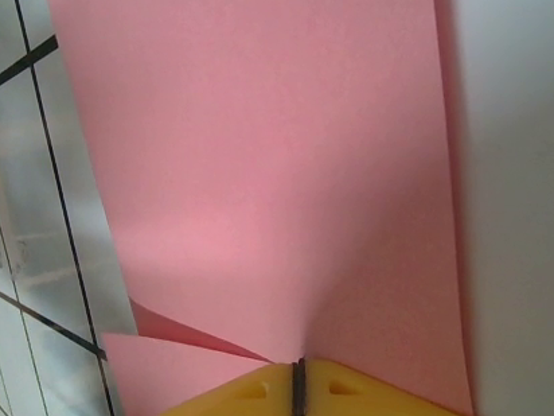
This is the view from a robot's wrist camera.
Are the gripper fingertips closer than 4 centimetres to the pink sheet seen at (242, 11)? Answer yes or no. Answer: No
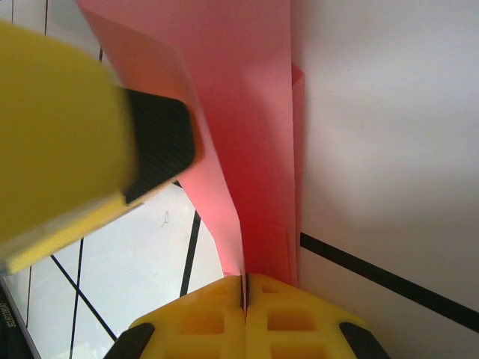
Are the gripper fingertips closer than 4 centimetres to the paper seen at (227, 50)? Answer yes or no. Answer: No
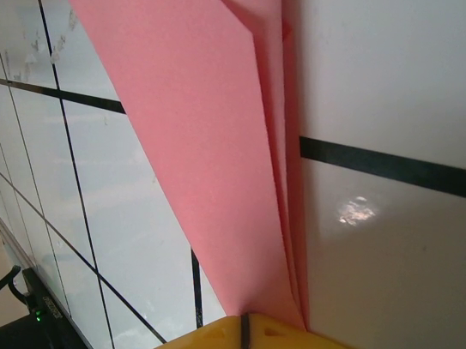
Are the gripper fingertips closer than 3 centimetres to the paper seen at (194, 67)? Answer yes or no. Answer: No
